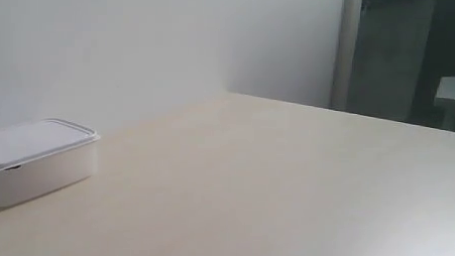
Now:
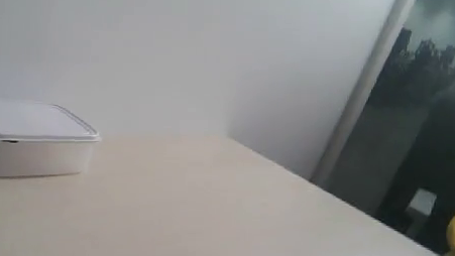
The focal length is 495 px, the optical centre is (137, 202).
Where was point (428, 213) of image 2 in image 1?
out of view
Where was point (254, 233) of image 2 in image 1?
[278, 178]
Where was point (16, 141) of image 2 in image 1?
[18, 166]
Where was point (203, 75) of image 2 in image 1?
[183, 40]
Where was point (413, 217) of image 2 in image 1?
[444, 106]
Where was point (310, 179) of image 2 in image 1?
[328, 106]
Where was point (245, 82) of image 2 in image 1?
[228, 32]
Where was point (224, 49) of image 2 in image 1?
[196, 8]
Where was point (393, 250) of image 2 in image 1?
[427, 149]
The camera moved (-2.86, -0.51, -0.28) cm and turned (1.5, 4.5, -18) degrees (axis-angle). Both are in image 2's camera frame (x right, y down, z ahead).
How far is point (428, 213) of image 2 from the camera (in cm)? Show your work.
In image 1: out of view, so can't triangulate
Estimated depth ≈ 125.3 cm
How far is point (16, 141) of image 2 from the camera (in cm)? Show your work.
In image 1: (18, 166)
Lens distortion: small
With the camera's turn undone = (18, 166) rotated by (-1.5, -4.5, 18) degrees = (-8, 136)
Disparity in x = -8 - 16 = -24 px
Pixels from centre = -8 - 137 = -145 px
Depth = (focal length × move right - pixels from centre × move ahead) / disparity = (495 × (-2.86) - (-145) × (-0.28)) / (-24) = (-1415.7 - 40.6) / (-24) = -1456.3 / (-24) = 60.7 cm
